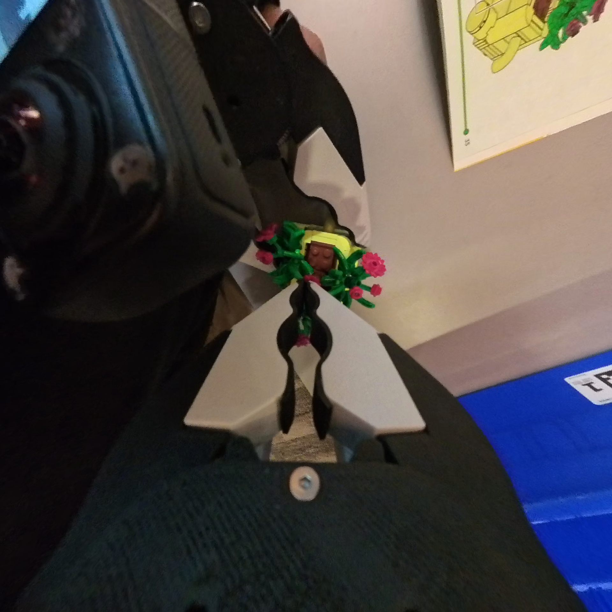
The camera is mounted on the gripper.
Pixel (569, 564) and pixel (467, 238): which one is nearer to the camera?
A) pixel (467, 238) B) pixel (569, 564)
=> A) pixel (467, 238)
is the camera less than 9.7 cm away from pixel (327, 219)
A) Yes B) No
=> B) No
What is the depth value of pixel (440, 32)?
A) 15 cm B) 30 cm
=> A) 15 cm
What is the range offset of pixel (426, 297) behind pixel (329, 376)?
A) 13 cm B) 7 cm C) 4 cm D) 2 cm
=> A) 13 cm
please estimate depth for pixel (307, 456)
A) 126 cm B) 182 cm
=> A) 126 cm
Find the real distance, not the image one, between pixel (467, 238) and pixel (327, 219).
A) 10 cm B) 21 cm C) 15 cm
=> A) 10 cm
So how far is pixel (440, 32) from pixel (569, 564)?
A) 22 cm B) 44 cm C) 90 cm
=> B) 44 cm
Can you measure pixel (307, 456) to pixel (329, 376)?
A) 446 cm B) 801 cm C) 248 cm D) 138 cm
=> D) 138 cm
